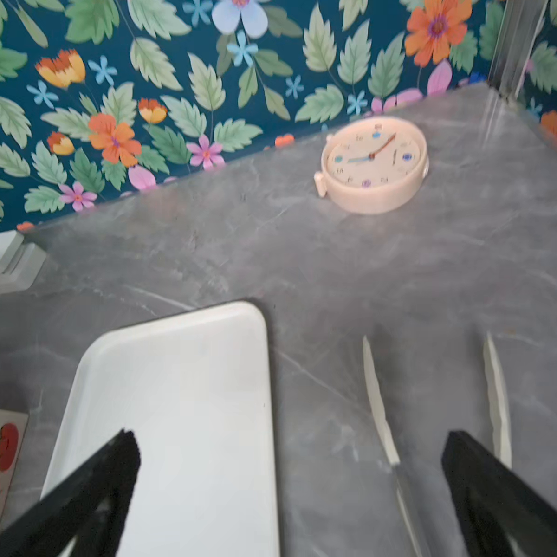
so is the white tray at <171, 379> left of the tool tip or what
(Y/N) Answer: Y
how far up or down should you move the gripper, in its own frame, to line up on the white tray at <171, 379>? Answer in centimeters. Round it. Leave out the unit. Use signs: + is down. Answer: 15
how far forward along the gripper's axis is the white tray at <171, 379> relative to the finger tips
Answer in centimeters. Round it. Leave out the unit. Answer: 18
